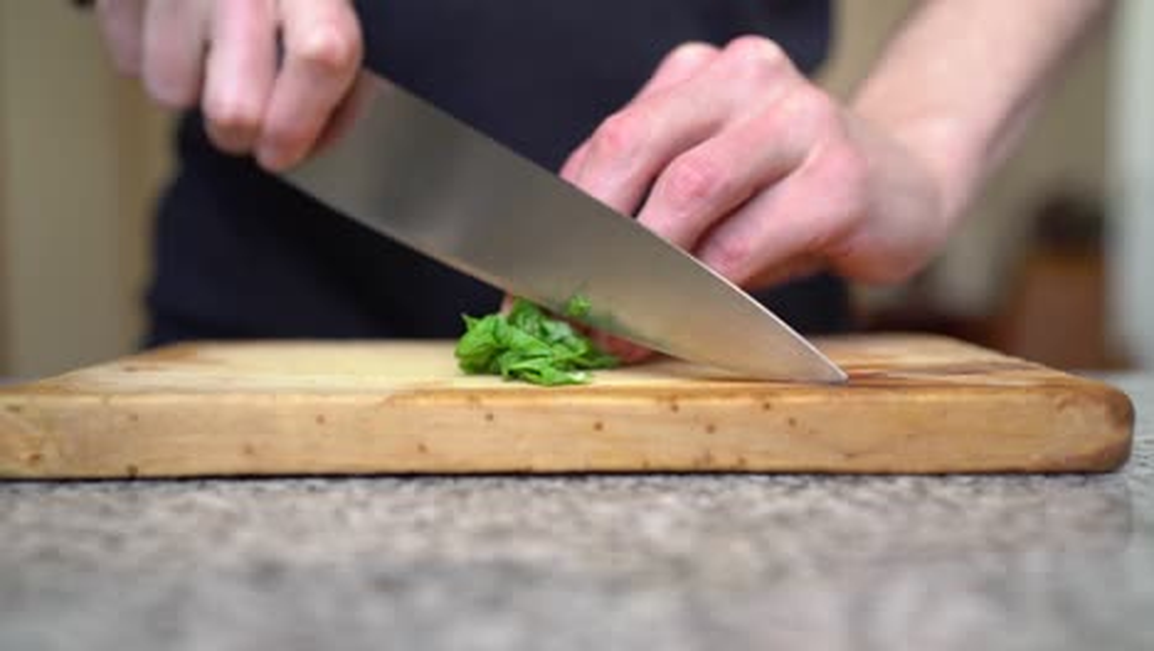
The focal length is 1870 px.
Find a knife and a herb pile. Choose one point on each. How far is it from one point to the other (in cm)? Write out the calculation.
Knife: pixel (541, 235), depth ≈ 64.6 cm
Herb pile: pixel (531, 346), depth ≈ 61.3 cm
Gap across the image ≈ 3.8 cm
Depth gap = 64.6 - 61.3 = 3.3 cm
Total distance = √(gap across the image² + depth gap²) = √(3.8² + 3.3²) = 5.0 cm
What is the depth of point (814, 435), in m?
0.56
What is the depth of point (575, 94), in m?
0.79
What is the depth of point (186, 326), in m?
0.81
